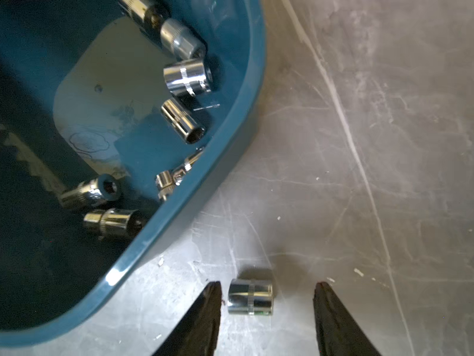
Input: If the chrome socket at (187,76) and the silver socket at (94,192) swapped places, which one would move rightward in the picture, the chrome socket at (187,76) or the silver socket at (94,192)?
Output: The silver socket.
Input: Suppose the chrome socket at (187,76) and the silver socket at (94,192) switched positions. On which side of the chrome socket at (187,76) would the silver socket at (94,192) then be, right or left?
Output: Right.
